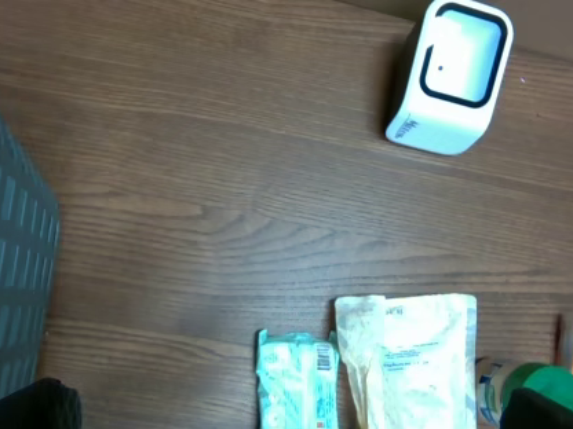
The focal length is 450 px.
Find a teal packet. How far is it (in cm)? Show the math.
Position in the image: (299, 358)
Edge pixels: (259, 402), (335, 402)
Span in the image = 335 - 259 = 76 px
Actual span: about 6.7 cm
Depth = focal length * actual span / span in the image = 450 * 6.7 / 76 = 39.7 cm
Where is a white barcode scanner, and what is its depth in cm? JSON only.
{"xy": [457, 46], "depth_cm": 41.4}
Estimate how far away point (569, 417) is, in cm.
7.7
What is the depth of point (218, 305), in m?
0.419
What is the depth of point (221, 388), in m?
0.409
